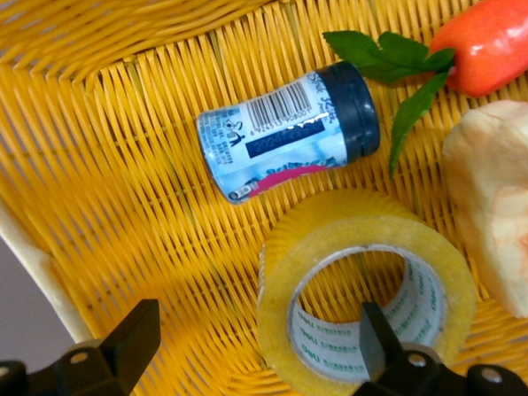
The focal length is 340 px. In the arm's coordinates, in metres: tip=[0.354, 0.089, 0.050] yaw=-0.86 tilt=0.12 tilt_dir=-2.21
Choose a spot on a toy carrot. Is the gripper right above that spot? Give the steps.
Toy carrot: at (505, 28)
Spot straight below the gripper: (263, 303)
Offset right in the image: about 0.112 m
Offset up in the image: about 0.127 m
Image right, in the arm's axes = (cos(yaw), sin(yaw)) = (cos(-0.86), sin(-0.86)) = (0.652, -0.758)
Image up, in the arm's axes = (-sin(yaw), cos(yaw)) = (0.758, 0.652)
Move = offset right * image right + offset up * image up = 0.112 * (0.652, -0.758) + 0.127 * (0.758, 0.652) = (0.169, -0.002) m
New position = tip + move = (0.354, 0.089) + (0.169, -0.002) = (0.523, 0.087) m
Distance to move = sqrt(0.169^2 + (-0.002)^2) = 0.169 m
Lined up (within 0.02 m)? 0.169 >= 0.02, so no
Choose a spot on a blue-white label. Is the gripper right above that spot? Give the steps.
Blue-white label: at (284, 131)
Spot straight below the gripper: (263, 303)
Offset right in the image: about 0.012 m
Offset up in the image: about 0.083 m
Image right, in the arm's axes = (cos(yaw), sin(yaw)) = (cos(-0.86), sin(-0.86)) = (0.652, -0.758)
Image up, in the arm's axes = (-sin(yaw), cos(yaw)) = (0.758, 0.652)
Move = offset right * image right + offset up * image up = 0.012 * (0.652, -0.758) + 0.083 * (0.758, 0.652) = (0.071, 0.045) m
New position = tip + move = (0.354, 0.089) + (0.071, 0.045) = (0.425, 0.134) m
Distance to move = sqrt(0.071^2 + 0.045^2) = 0.084 m
Lined up (within 0.02 m)? 0.084 >= 0.02, so no
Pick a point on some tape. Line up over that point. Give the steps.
Tape: at (363, 289)
Spot straight below the gripper: (263, 303)
Offset right in the image: about 0.063 m
Offset up in the image: about -0.023 m (measured parallel to the ground, though from here the point appears above the landing spot)
Image right, in the arm's axes = (cos(yaw), sin(yaw)) = (cos(-0.86), sin(-0.86)) = (0.652, -0.758)
Image up, in the arm's axes = (-sin(yaw), cos(yaw)) = (0.758, 0.652)
Move = offset right * image right + offset up * image up = 0.063 * (0.652, -0.758) + (-0.023) * (0.758, 0.652) = (0.024, -0.063) m
New position = tip + move = (0.354, 0.089) + (0.024, -0.063) = (0.378, 0.026) m
Distance to move = sqrt(0.024^2 + (-0.063)^2) = 0.067 m
Lined up before the move (within 0.02 m)? 0.067 >= 0.02, so no
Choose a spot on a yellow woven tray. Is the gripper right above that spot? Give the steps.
Yellow woven tray: at (133, 147)
Spot straight below the gripper: (263, 303)
Offset right in the image: about -0.072 m
Offset up in the image: about 0.073 m
Image right, in the arm's axes = (cos(yaw), sin(yaw)) = (cos(-0.86), sin(-0.86)) = (0.652, -0.758)
Image up, in the arm's axes = (-sin(yaw), cos(yaw)) = (0.758, 0.652)
Move = offset right * image right + offset up * image up = -0.072 * (0.652, -0.758) + 0.073 * (0.758, 0.652) = (0.008, 0.102) m
New position = tip + move = (0.354, 0.089) + (0.008, 0.102) = (0.362, 0.191) m
Distance to move = sqrt(0.008^2 + 0.102^2) = 0.102 m
Lined up (within 0.02 m)? 0.102 >= 0.02, so no
